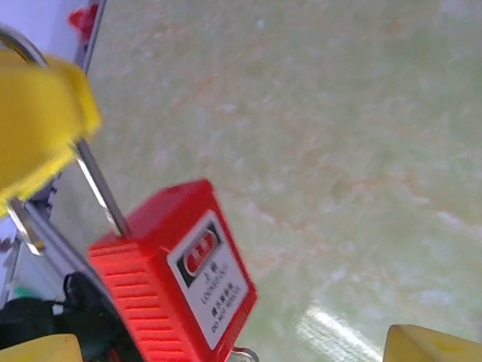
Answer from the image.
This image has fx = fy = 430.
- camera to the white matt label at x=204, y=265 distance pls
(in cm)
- I'd estimate 12.1 cm.
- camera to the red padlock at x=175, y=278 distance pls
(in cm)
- I'd estimate 11.0 cm.
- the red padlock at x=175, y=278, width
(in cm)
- roughly 4.0 cm
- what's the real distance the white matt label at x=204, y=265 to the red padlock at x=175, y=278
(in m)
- About 0.013 m, straight-line.
